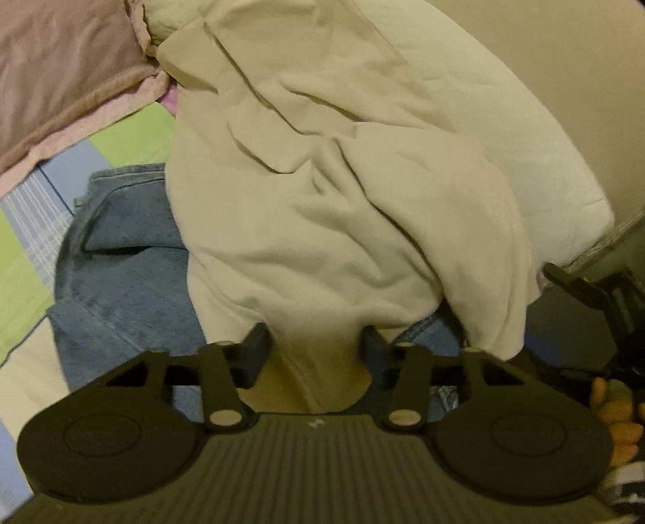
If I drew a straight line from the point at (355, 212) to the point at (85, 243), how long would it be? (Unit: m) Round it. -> Roughly 0.22 m
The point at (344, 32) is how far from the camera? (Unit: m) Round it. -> Roughly 0.26 m
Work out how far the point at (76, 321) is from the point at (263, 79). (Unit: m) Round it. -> Roughly 0.30 m
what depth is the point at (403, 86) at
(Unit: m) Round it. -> Roughly 0.27 m
